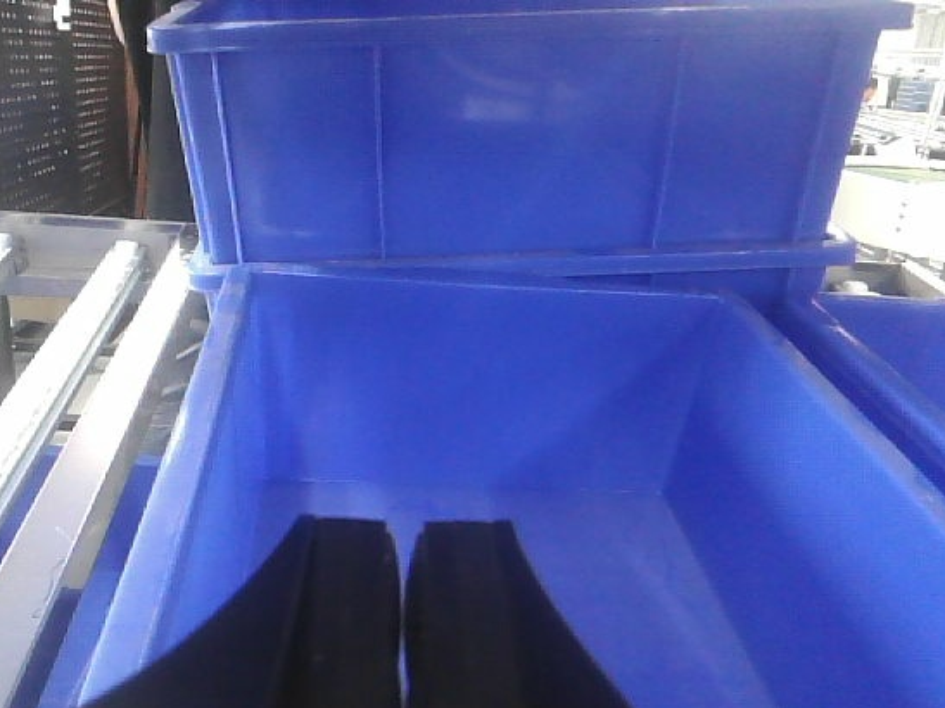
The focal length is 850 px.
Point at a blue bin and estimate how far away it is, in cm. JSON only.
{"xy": [379, 128], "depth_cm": 52.3}
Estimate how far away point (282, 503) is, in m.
0.589
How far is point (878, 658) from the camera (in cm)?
38.2
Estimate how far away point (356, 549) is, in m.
0.107
